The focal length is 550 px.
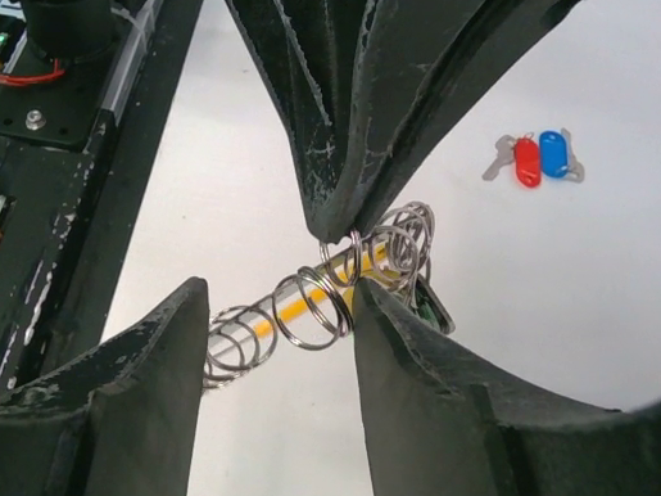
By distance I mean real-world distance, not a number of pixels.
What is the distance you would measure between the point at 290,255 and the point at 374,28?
11.99 inches

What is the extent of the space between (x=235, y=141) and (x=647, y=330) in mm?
326

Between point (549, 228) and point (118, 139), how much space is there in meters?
0.332

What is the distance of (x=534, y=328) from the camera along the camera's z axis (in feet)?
1.286

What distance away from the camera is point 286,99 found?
0.429 ft

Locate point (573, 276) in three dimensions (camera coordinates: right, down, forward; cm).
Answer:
(17.5, 2.1, 41.7)

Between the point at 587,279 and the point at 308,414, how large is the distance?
0.229 meters

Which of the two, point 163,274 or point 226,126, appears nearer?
point 163,274

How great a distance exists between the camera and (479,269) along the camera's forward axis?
1.326 ft

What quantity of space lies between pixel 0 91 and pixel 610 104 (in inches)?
19.97

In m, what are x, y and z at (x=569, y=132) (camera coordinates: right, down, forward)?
(0.201, -0.098, 0.481)

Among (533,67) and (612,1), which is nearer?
(533,67)

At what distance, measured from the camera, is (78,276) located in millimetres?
348

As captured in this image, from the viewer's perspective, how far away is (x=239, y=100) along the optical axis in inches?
16.94

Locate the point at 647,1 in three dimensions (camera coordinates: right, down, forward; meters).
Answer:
(0.328, -0.256, 0.588)

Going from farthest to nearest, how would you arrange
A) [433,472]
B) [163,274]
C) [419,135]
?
[163,274] > [419,135] > [433,472]

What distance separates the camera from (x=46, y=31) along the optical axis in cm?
36.8

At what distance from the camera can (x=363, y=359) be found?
122mm

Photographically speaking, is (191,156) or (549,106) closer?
(191,156)

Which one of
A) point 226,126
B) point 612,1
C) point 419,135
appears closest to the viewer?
point 419,135

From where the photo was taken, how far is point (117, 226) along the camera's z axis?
368 mm

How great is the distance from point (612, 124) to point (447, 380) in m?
0.488

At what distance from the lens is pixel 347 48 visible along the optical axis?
108 mm
